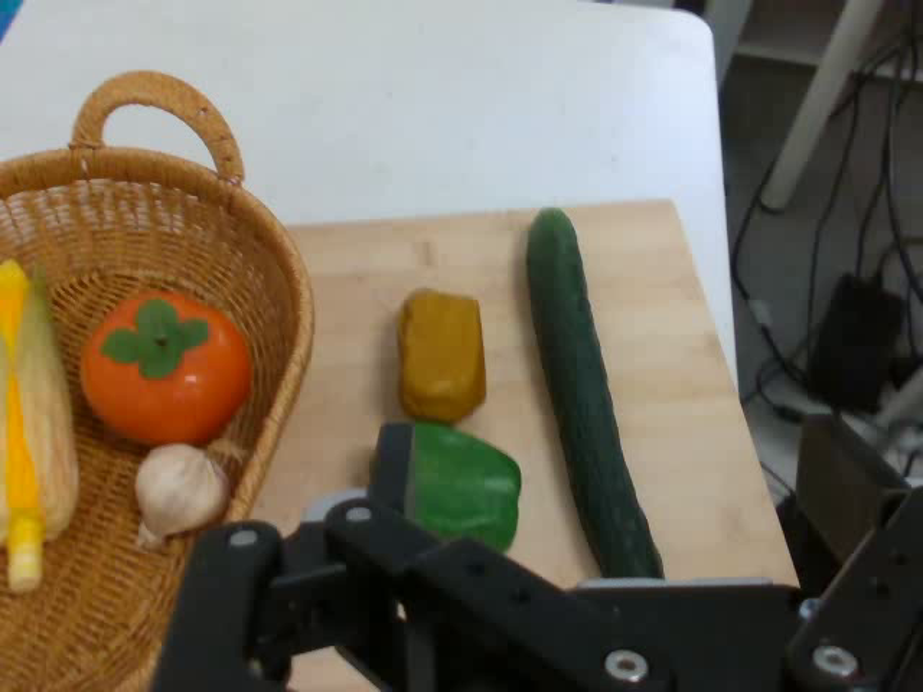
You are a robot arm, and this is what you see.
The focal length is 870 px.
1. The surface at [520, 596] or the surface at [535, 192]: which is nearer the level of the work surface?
The surface at [535, 192]
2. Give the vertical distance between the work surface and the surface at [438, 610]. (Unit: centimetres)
38.6 centimeters
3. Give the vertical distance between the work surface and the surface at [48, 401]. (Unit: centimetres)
6.4 centimeters
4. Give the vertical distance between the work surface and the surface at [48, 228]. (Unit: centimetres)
4.7 centimeters
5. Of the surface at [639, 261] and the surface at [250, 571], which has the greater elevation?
The surface at [250, 571]
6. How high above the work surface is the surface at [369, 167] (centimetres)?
0.0 centimeters
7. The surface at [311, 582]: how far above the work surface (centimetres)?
37.3 centimeters
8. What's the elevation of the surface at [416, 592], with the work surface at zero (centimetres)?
38.3 centimeters
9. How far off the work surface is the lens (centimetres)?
49.9 centimeters
